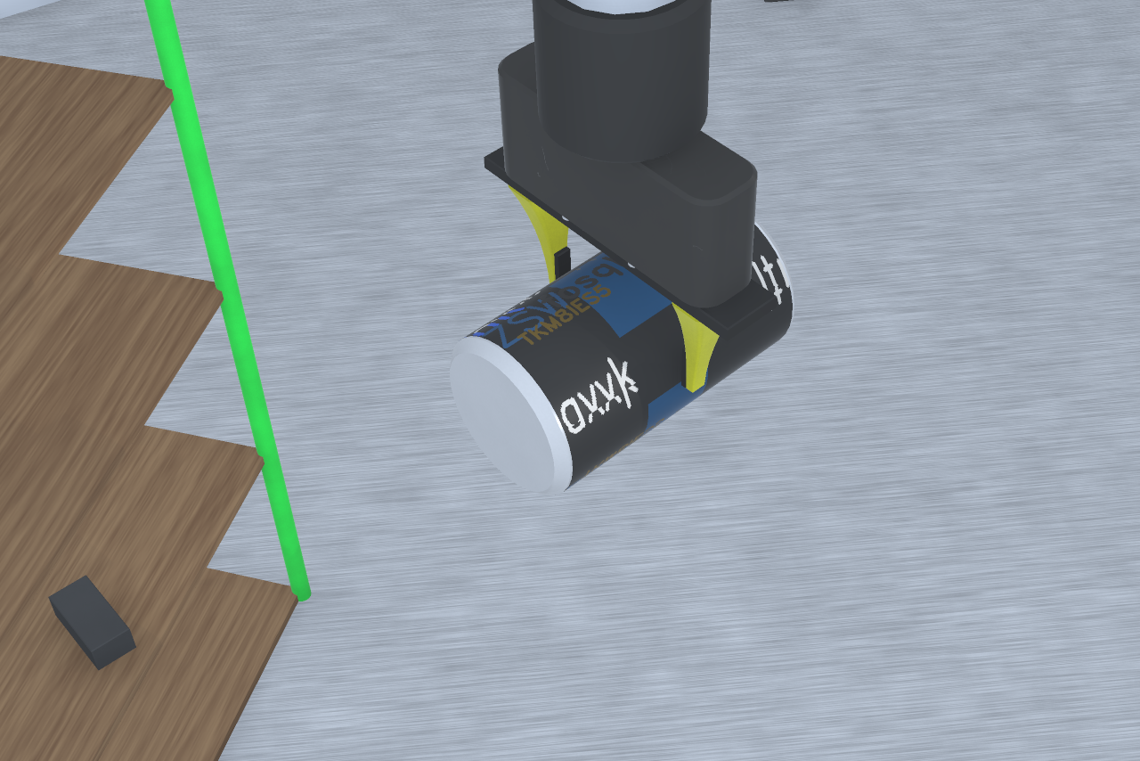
Q1. Along the optical axis, what's the offset from the point at 404,431 to the point at 761,126 in metres? Just the number.
A1. 0.33

Q2. Along the optical axis, what's the offset from the point at 867,662 to the point at 810,68 in metres? Just the number.
A2. 0.64

Q3. Along the optical axis, what's the offset from the can at 592,368 to the point at 500,196 in metres? Just the number.
A3. 1.46

Q4. what is distance between the point at 867,662 and the can at 592,368
[metres] Just the number.
A4. 1.04

Q5. What is the distance between the camera and the point at 933,673 in metres? Just the number.
A5. 1.58

Q6. What is the Euclidean distance between the point at 810,68 and the point at 776,337 in metres? Just the number.
A6. 1.62

Q7. the point at 776,337 further than 0.3 m from cam
Reply YES or NO.
A7. YES

